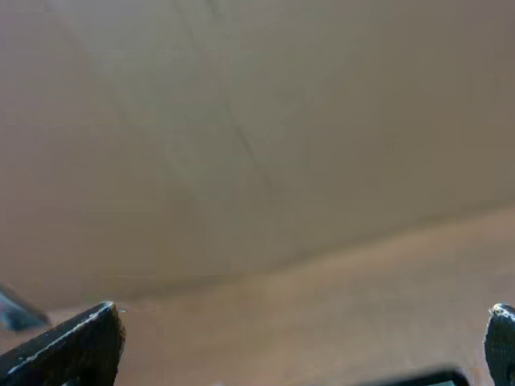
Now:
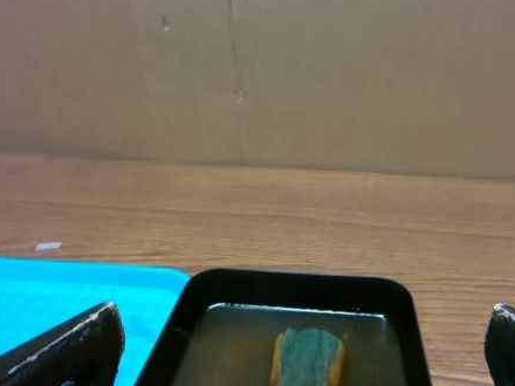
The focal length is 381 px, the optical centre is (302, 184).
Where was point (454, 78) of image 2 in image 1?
[445, 151]
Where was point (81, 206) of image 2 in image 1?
[215, 344]
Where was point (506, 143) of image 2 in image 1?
[503, 176]
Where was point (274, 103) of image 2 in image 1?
[314, 212]
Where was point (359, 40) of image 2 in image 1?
[362, 153]
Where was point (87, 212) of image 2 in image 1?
[222, 349]
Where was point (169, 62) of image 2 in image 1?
[227, 214]
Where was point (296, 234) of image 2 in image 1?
[373, 323]
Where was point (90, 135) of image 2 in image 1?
[187, 274]
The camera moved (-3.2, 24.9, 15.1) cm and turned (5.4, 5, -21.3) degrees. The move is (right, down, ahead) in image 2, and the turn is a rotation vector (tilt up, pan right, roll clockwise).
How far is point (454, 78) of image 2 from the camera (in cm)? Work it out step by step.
Match in image 1: (445, 151)
Lens distortion: small
Without the rotation = (445, 151) rotated by (-5.4, -5, 21.3) degrees = (405, 233)
Disparity in y = 233 - 78 = 155 px
Pixels from centre = 233 - 184 = 49 px
Depth = (focal length * move down - pixels from centre * move ahead) / disparity = (381 * 24.9 - 49 * 15.1) / 155 = (9486.9 - 739.9) / 155 = 8747 / 155 = 56.4 cm
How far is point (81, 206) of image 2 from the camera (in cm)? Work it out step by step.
Match in image 1: (215, 344)
Lens distortion: small
Without the rotation = (215, 344) rotated by (-5.4, -5, 21.3) degrees = (112, 340)
Disparity in y = 340 - 206 = 134 px
Pixels from centre = 340 - 184 = 156 px
Depth = (focal length * move down - pixels from centre * move ahead) / disparity = (381 * 24.9 - 156 * 15.1) / 134 = (9486.9 - 2355.6) / 134 = 7131.3 / 134 = 53.2 cm
